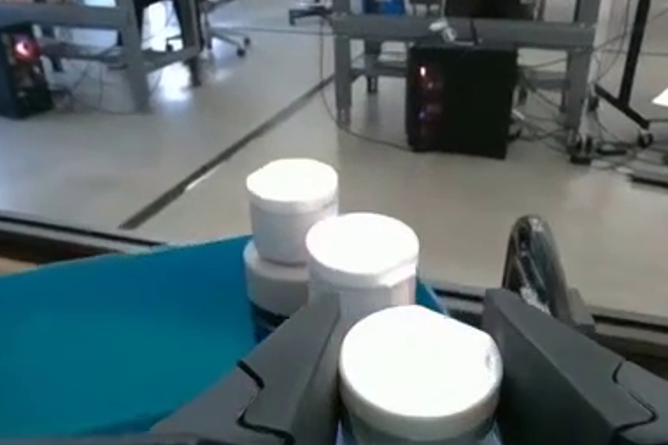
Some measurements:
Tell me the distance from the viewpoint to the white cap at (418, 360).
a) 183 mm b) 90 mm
b)
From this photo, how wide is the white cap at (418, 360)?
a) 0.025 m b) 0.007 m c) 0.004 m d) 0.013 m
a)
